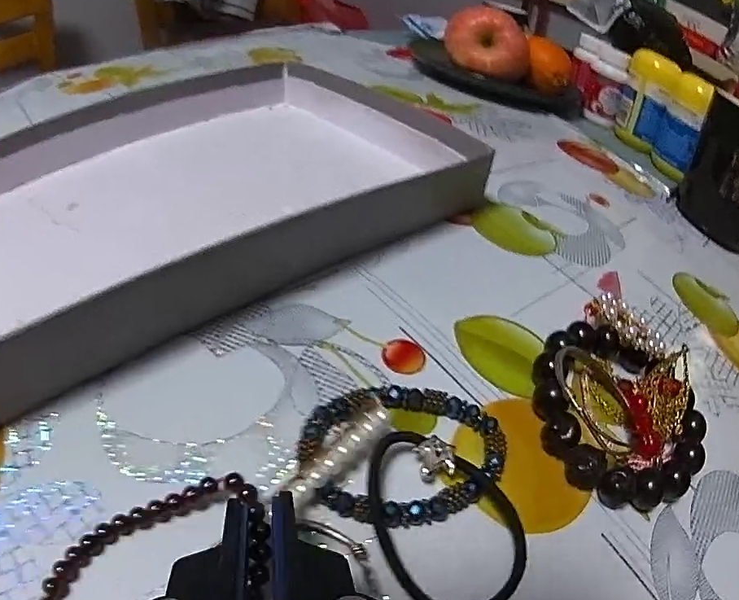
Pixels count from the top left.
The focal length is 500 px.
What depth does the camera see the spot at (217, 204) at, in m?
Somewhere near 0.250 m.
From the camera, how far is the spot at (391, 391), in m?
Estimated at 0.168 m.
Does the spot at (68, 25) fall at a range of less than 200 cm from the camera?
yes
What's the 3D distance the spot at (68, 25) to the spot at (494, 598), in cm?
They're about 137.0 cm apart.
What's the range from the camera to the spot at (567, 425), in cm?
15.9 cm from the camera.
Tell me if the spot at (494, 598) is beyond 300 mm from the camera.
no
